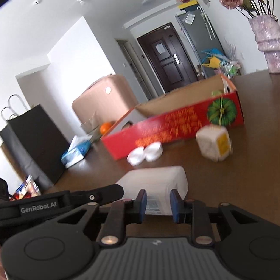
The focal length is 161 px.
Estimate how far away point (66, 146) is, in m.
0.66
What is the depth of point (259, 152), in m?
0.20
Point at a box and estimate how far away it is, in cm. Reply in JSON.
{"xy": [178, 129], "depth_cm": 31.3}
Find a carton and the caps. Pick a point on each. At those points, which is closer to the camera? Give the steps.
Carton: at (215, 143), depth ≈ 21.3 cm
Caps: at (145, 152), depth ≈ 33.0 cm
Comparison: 21.3 < 33.0
Closer to the camera: carton
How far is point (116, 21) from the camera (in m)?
3.01
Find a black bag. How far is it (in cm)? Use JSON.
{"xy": [34, 146], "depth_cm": 48.8}
